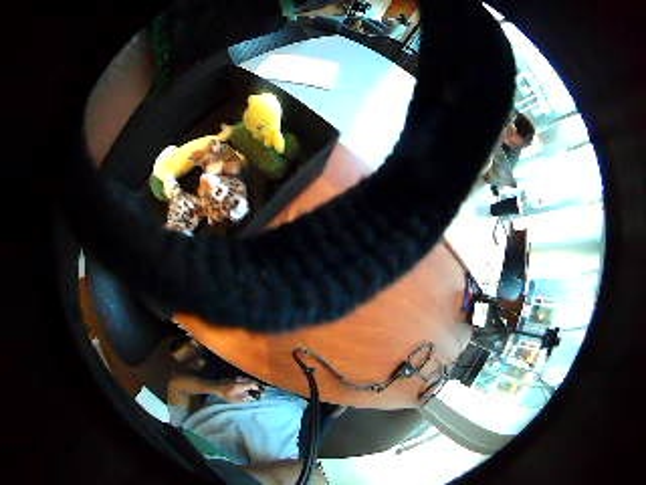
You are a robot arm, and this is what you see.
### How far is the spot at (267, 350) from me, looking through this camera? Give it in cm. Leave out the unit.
27.7

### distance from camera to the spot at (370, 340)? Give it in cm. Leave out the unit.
33.3

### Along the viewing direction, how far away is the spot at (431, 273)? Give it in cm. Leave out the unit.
39.6

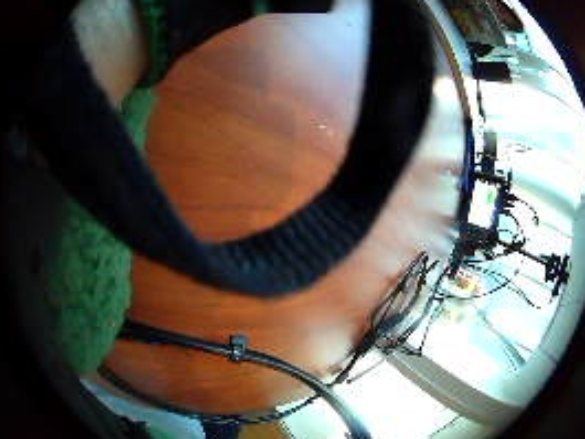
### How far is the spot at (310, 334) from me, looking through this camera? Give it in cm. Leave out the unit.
11.1

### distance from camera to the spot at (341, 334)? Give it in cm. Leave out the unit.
13.8

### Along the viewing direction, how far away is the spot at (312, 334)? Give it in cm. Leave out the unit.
11.2

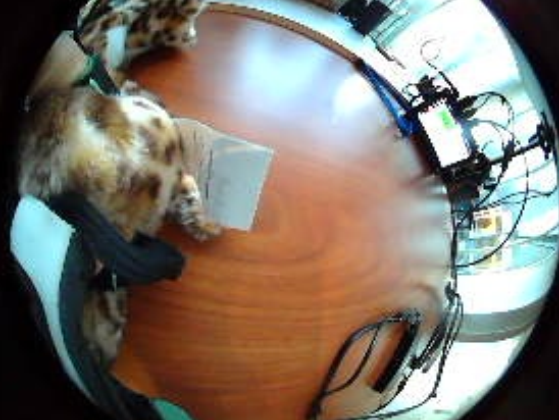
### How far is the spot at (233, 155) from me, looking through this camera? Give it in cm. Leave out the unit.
8.5

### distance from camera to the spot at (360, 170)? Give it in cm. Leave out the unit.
13.3

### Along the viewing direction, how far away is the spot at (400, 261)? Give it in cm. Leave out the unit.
14.2

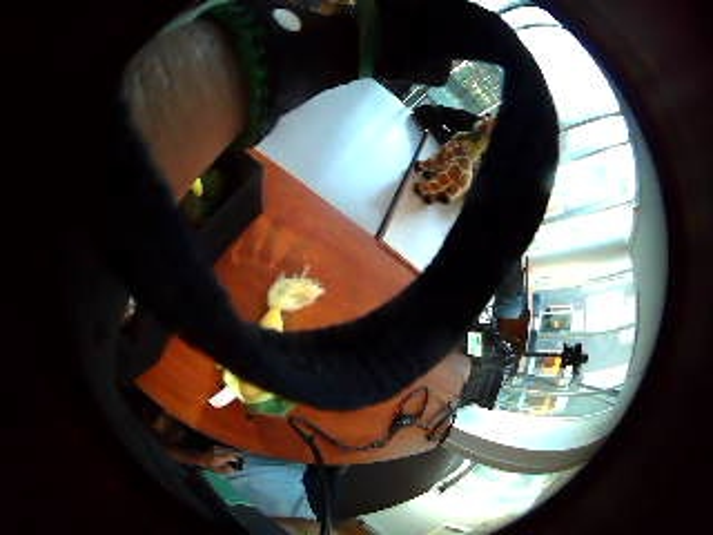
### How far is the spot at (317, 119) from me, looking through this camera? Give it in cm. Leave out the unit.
39.4

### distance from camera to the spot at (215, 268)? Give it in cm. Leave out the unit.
23.5

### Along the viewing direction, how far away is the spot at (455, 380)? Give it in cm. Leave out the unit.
54.3

